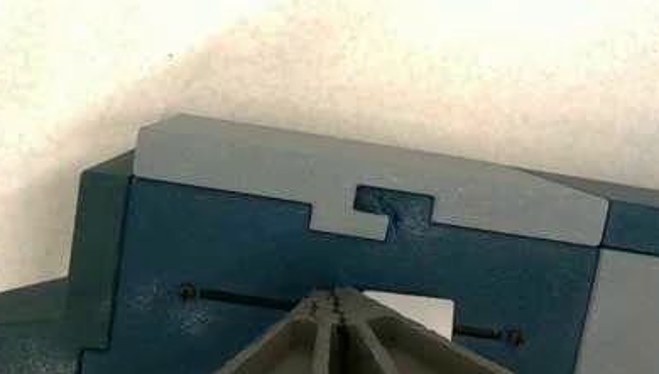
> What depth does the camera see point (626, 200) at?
0.159 meters
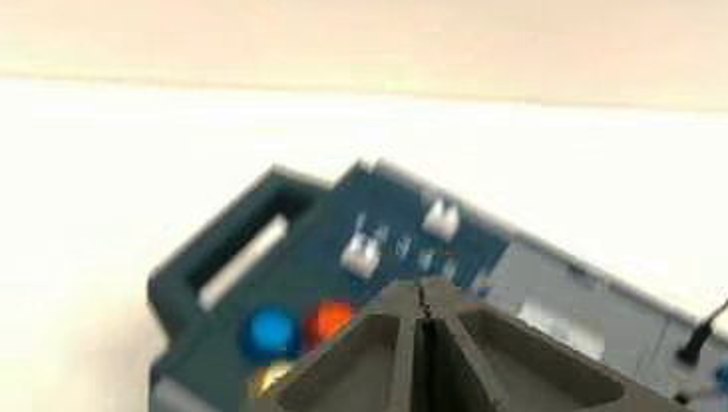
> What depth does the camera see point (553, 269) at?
0.511 meters
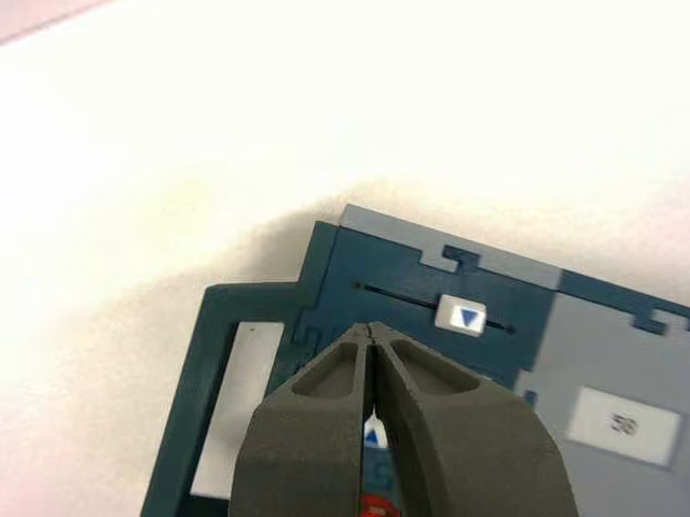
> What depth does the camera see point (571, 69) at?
0.291 meters
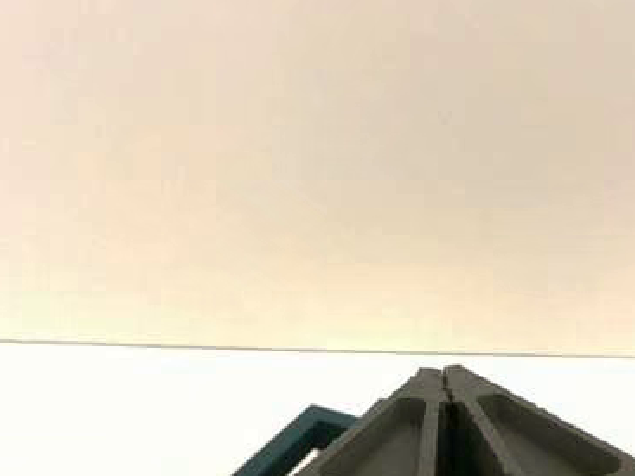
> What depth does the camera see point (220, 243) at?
0.710 meters
